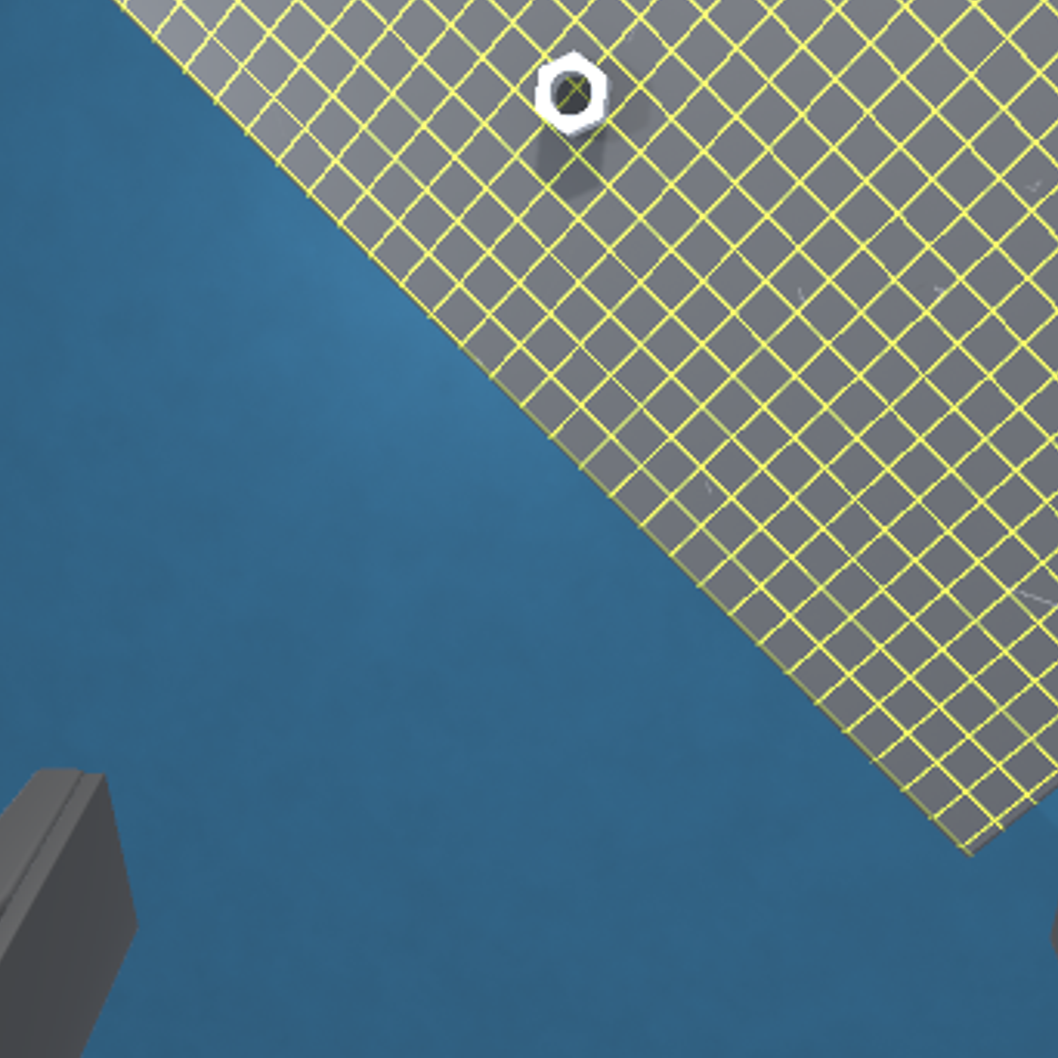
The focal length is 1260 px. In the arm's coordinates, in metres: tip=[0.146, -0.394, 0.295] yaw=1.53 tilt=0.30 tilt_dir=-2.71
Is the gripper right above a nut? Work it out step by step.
Nut: at (555, 78)
Where the gripper would land: (723, 456)
Offset right in the image ≈ -0.050 m
Offset up in the image ≈ 0.107 m
Image right, in the arm's axes = (cos(yaw), sin(yaw)) = (cos(1.53), sin(1.53)) = (0.041, 0.999)
Image up, in the arm's axes = (-sin(yaw), cos(yaw)) = (-0.999, 0.041)
Move = offset right * image right + offset up * image up = -0.050 * (0.041, 0.999) + 0.107 * (-0.999, 0.041) = (-0.109, -0.046) m
Target = tip + move = (0.146, -0.394) + (-0.109, -0.046) = (0.037, -0.440) m
Distance to move = sqrt((-0.109)^2 + (-0.046)^2) = 0.118 m
Lined up (within 0.02 m)? 0.118 >= 0.02, so no
